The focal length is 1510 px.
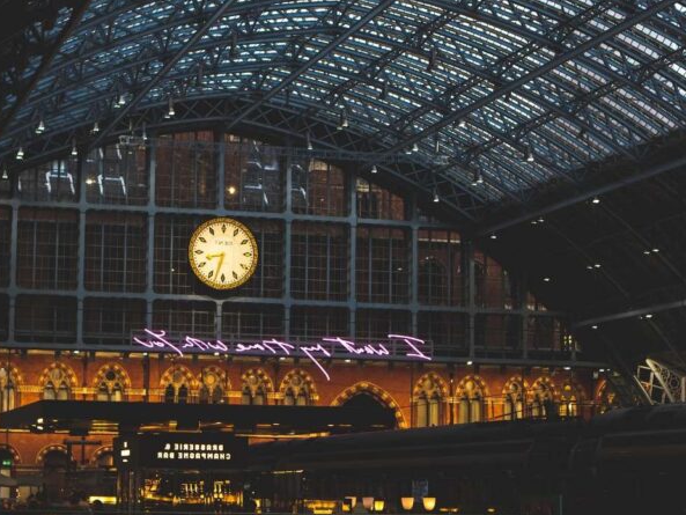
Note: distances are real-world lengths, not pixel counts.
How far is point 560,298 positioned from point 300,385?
14419 millimetres

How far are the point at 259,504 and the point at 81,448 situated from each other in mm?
19174

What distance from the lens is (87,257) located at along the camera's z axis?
72.3 m

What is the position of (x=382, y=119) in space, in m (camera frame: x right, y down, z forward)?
(1.93, -6.77, 74.13)

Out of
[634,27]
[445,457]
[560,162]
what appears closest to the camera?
[445,457]

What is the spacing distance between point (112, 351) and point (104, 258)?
4.59 meters

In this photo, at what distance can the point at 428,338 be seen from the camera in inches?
3019

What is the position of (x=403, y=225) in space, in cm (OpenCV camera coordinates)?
(304, -164, 7632)

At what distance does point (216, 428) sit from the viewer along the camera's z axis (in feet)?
205

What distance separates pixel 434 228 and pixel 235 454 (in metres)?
25.5

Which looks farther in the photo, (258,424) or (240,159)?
(240,159)

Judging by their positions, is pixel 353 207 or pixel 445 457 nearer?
pixel 445 457

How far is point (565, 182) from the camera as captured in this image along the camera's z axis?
7052cm

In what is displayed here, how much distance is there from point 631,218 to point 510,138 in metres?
7.41

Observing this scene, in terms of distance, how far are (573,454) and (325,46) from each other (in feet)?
95.8

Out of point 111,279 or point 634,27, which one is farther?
point 111,279

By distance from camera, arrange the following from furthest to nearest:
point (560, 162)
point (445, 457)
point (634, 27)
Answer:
point (560, 162)
point (634, 27)
point (445, 457)

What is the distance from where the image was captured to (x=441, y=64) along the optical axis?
64.6 meters

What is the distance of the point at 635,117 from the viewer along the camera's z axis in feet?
209

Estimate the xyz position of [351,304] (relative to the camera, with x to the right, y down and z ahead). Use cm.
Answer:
(40, 235, 7484)

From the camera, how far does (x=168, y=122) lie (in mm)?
72770

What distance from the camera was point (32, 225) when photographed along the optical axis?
72.0m

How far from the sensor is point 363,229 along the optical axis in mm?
76371
